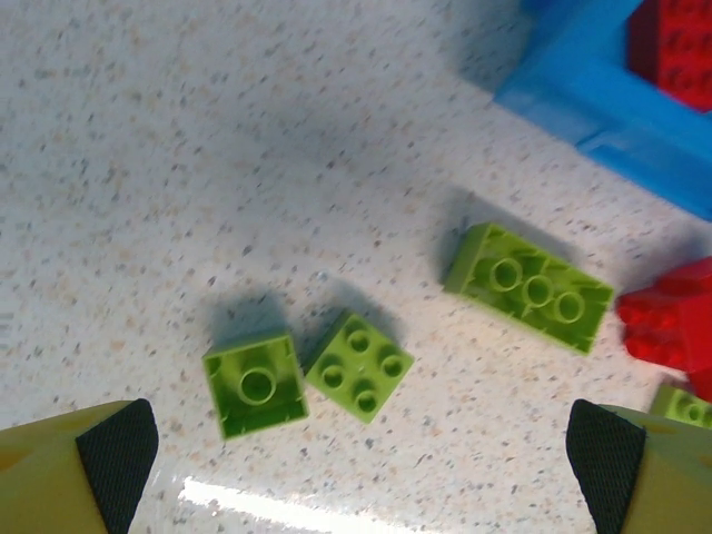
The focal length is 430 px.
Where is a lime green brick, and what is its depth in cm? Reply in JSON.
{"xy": [501, 272], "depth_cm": 17.9}
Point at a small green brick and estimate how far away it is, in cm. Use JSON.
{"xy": [359, 366], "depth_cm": 16.5}
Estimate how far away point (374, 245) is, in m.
0.186
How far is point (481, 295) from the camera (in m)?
0.176
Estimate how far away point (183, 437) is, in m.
0.171
